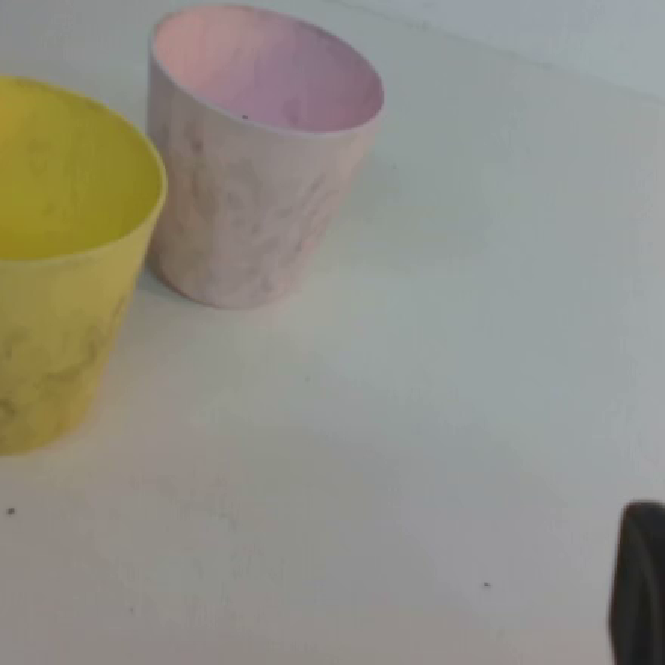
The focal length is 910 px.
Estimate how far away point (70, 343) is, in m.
0.238
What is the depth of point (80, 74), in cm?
42.4
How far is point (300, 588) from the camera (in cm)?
26.6
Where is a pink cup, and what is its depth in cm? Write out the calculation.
Position in the image: (265, 105)
Endpoints: (266, 11), (266, 301)
Apparent span = 301 - 11 = 290 px
Actual span ≈ 10.3 cm
Depth = focal length · actual span / apparent span = 910 · 10.3 / 290 = 32.3 cm
